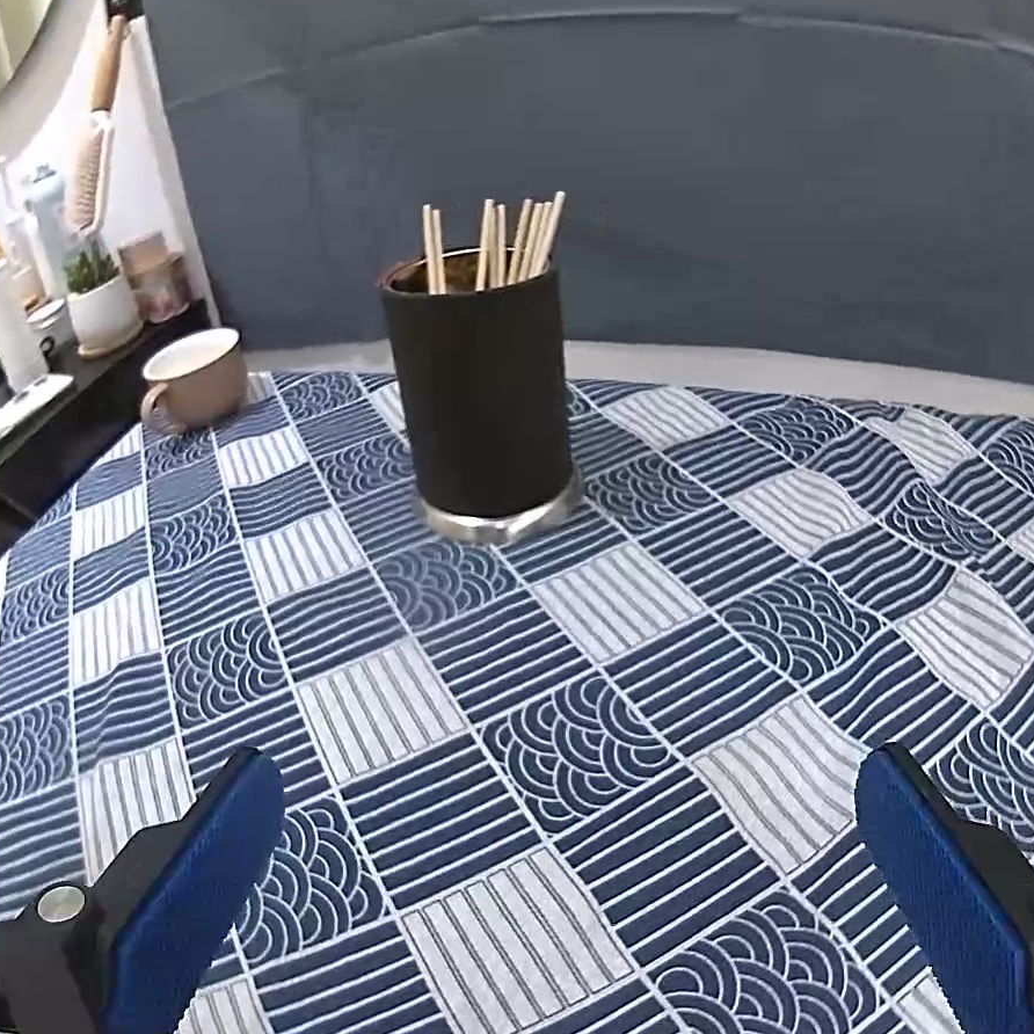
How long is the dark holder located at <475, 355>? 19.2 centimeters
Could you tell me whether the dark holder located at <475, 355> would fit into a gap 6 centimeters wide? no
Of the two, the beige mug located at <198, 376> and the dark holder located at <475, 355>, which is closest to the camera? the dark holder
